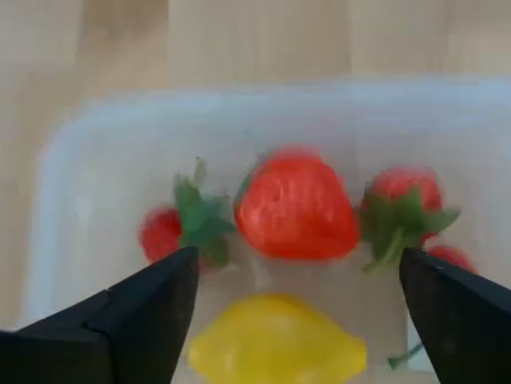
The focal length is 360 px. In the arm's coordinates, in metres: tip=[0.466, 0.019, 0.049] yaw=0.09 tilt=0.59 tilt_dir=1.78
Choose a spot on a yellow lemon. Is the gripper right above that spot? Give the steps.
Yellow lemon: pixel (278, 349)
Going straight down, the gripper lands at: (302, 272)
Offset right in the image ≈ -0.008 m
Offset up in the image ≈ -0.026 m
Image right, in the arm's axes = (cos(yaw), sin(yaw)) = (cos(0.09), sin(0.09)) = (0.996, 0.090)
Image up, in the arm's axes = (-sin(yaw), cos(yaw)) = (-0.090, 0.996)
Move = offset right · image right + offset up · image up = -0.008 · (0.996, 0.090) + (-0.026) · (-0.090, 0.996) = (-0.006, -0.027) m
New position = tip + move = (0.466, 0.019) + (-0.006, -0.027) = (0.460, -0.008) m
Distance to move = √((-0.006)² + (-0.027)²) = 0.028 m
Lined up (within 0.02 m)? 0.028 ≥ 0.02, so no
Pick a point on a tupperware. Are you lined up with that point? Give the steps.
Tupperware: pixel (299, 94)
Going straight down, the gripper lands at: (302, 272)
Offset right in the image ≈ 0.000 m
Offset up in the image ≈ 0.083 m
Image right, in the arm's axes = (cos(yaw), sin(yaw)) = (cos(0.09), sin(0.09)) = (0.996, 0.090)
Image up, in the arm's axes = (-sin(yaw), cos(yaw)) = (-0.090, 0.996)
Move = offset right · image right + offset up · image up = 0.000 · (0.996, 0.090) + 0.083 · (-0.090, 0.996) = (-0.007, 0.083) m
New position = tip + move = (0.466, 0.019) + (-0.007, 0.083) = (0.459, 0.102) m
Distance to move = √((-0.007)² + 0.083²) = 0.083 m
Lined up (within 0.02 m)? 0.083 ≥ 0.02, so no
